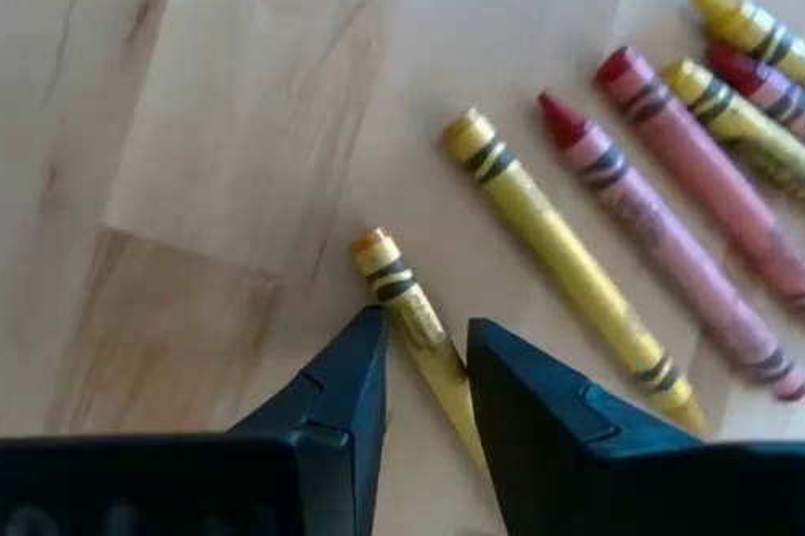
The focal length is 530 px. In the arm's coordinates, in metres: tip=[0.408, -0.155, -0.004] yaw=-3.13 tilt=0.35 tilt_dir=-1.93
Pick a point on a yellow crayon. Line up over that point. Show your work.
Yellow crayon: pixel (411, 314)
Where the gripper would land: (435, 333)
Gap right in the image ≈ -0.005 m
Gap up in the image ≈ 0.004 m
Image right, in the arm's axes = (cos(yaw), sin(yaw)) = (cos(-3.13), sin(-3.13)) = (-1.000, -0.012)
Image up, in the arm's axes = (-sin(yaw), cos(yaw)) = (0.012, -1.000)
Move = gap right × image right + gap up × image up = -0.005 × (-1.000, -0.012) + 0.004 × (0.012, -1.000) = (0.005, -0.004) m
Target = tip + move = (0.408, -0.155) + (0.005, -0.004) = (0.413, -0.159) m
Distance to move = √(0.005² + (-0.004)²) = 0.006 m
Already lined up (within 0.02 m)? 0.006 < 0.02, so yes
